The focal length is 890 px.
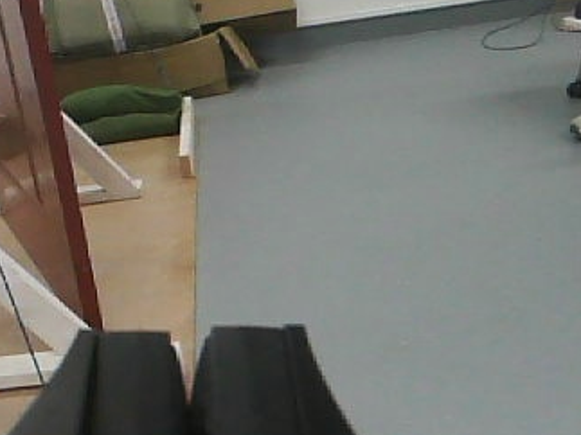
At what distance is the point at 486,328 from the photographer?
185.5cm

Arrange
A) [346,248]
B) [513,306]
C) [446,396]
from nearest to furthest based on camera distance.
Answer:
[446,396], [513,306], [346,248]

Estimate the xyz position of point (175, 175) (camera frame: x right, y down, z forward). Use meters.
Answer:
(-0.358, -0.131, 2.761)

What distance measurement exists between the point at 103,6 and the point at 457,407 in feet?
7.665

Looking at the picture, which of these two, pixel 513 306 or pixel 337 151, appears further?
pixel 337 151

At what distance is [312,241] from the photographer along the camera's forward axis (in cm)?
228.8

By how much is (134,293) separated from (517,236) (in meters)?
0.923

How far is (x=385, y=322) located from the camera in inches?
75.18

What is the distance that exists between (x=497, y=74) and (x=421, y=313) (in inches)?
68.30

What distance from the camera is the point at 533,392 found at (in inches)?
65.14

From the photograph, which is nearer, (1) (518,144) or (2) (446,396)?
(2) (446,396)

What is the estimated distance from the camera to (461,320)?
1.893m

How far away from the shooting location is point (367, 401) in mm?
1664

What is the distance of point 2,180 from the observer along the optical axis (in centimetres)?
235.7

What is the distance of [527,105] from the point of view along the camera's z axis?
3052 millimetres

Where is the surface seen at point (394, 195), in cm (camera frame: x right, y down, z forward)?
(28.5, -6.3, 250.2)

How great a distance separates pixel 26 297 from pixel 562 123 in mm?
1840

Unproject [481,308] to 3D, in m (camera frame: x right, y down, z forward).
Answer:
(0.392, 0.187, 1.930)

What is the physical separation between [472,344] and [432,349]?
7.8cm

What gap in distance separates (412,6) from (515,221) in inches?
81.31

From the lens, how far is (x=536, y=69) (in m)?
3.408

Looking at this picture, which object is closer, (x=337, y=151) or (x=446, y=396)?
(x=446, y=396)

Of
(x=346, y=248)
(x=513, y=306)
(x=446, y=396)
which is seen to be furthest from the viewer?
(x=346, y=248)
